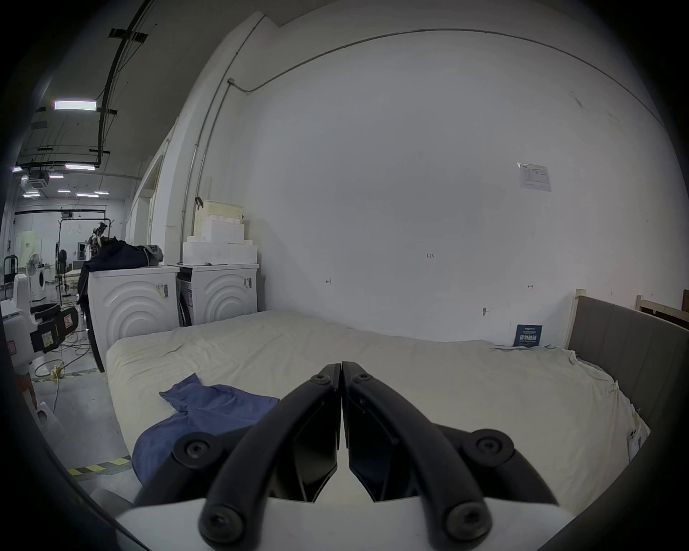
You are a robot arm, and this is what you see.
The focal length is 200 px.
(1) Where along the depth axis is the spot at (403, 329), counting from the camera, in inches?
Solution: Roughly 45.5 in from the viewpoint.
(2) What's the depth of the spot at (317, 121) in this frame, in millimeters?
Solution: 1358 mm, roughly.
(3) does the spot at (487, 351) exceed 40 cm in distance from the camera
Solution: Yes.
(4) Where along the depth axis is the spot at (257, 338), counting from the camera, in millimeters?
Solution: Estimated at 916 mm.
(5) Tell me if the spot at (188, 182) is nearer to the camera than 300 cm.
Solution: Yes.
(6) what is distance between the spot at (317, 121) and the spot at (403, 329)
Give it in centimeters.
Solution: Roughly 170.2 cm in a straight line.
